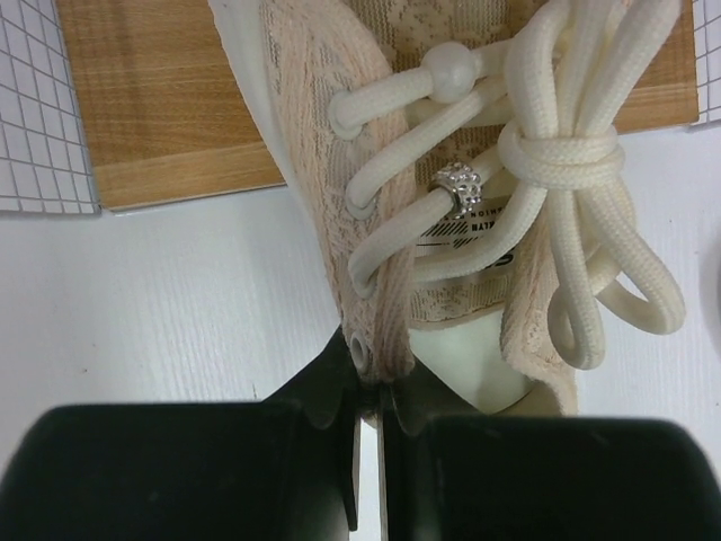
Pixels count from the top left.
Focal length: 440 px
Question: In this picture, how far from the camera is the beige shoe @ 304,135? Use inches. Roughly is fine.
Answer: 4

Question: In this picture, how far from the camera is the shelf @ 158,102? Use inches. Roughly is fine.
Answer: 8

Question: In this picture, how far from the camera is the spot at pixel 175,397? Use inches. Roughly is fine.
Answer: 9

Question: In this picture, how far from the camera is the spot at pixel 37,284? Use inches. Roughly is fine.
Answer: 9

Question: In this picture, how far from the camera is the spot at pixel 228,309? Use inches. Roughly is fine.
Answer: 9

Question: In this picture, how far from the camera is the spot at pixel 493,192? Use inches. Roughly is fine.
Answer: 4

